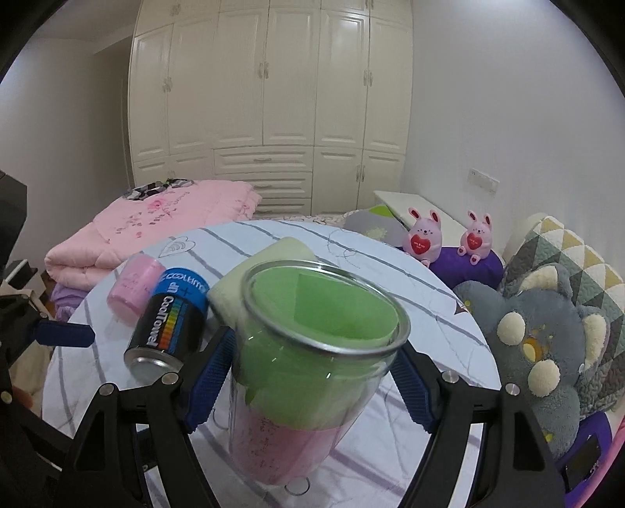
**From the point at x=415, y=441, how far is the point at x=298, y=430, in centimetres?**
about 11.7 centimetres

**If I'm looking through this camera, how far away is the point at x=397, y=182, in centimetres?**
about 183.0 centimetres

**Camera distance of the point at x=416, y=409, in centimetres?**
about 6.8 centimetres

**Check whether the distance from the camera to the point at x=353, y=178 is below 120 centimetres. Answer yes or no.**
no

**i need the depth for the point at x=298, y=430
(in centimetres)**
about 8.1 centimetres

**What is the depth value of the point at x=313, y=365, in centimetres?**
about 7.1 centimetres

